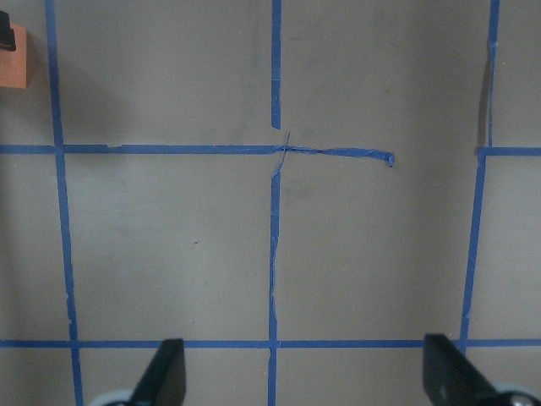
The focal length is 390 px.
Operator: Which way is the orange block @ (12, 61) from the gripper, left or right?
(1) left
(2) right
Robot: 1
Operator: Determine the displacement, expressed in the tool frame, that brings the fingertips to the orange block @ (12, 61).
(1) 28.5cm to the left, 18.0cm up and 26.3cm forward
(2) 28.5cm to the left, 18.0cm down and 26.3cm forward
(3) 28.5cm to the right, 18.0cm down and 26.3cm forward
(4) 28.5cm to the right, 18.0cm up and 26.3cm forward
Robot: 1
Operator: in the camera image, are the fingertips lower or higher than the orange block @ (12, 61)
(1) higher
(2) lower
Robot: 2
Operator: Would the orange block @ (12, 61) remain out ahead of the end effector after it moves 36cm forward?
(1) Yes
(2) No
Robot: 2
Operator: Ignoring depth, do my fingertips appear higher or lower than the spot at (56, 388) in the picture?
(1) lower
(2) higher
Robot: 2
